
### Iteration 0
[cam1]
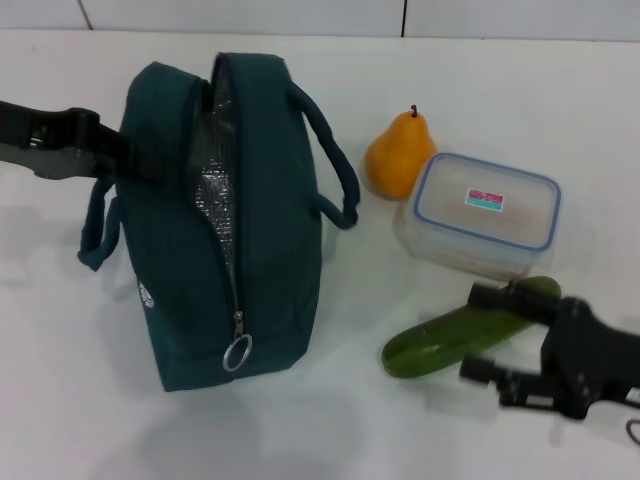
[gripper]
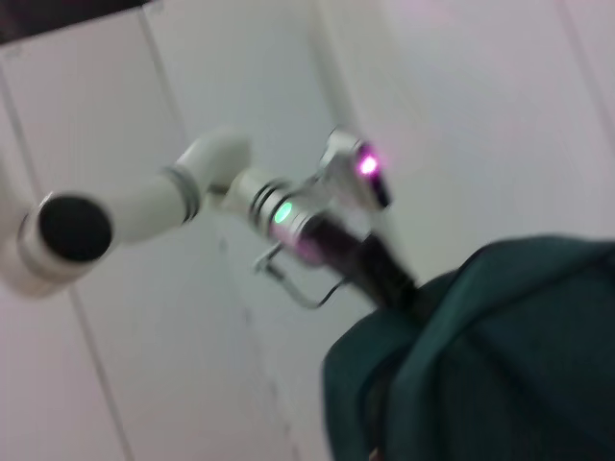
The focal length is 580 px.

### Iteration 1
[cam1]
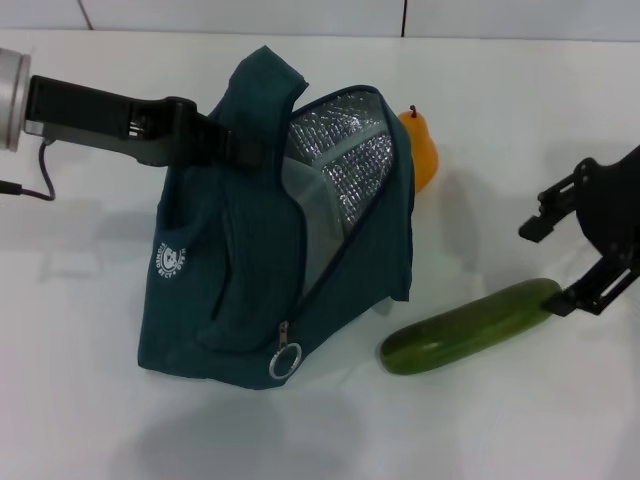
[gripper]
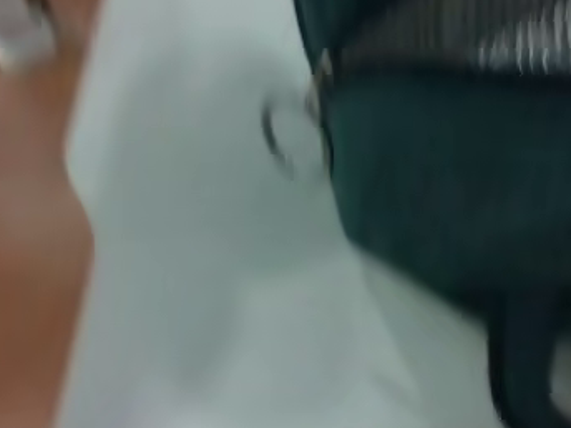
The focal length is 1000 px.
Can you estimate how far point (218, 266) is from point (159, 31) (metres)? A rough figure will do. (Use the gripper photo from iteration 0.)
0.6 m
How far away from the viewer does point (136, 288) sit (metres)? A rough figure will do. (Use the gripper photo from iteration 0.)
1.5 m
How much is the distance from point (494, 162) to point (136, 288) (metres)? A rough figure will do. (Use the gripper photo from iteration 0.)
1.0 m
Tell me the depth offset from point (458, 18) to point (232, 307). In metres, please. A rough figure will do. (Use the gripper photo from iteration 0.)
0.6 m
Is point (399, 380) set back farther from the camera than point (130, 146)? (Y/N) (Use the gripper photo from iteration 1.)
N
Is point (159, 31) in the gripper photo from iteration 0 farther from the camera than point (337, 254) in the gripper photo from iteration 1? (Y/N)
Y
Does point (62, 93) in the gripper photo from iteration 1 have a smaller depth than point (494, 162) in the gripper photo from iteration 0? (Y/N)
N
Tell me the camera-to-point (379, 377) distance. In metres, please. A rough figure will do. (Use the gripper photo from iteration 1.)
0.3 m
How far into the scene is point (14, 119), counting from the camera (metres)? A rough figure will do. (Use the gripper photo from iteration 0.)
1.5 m
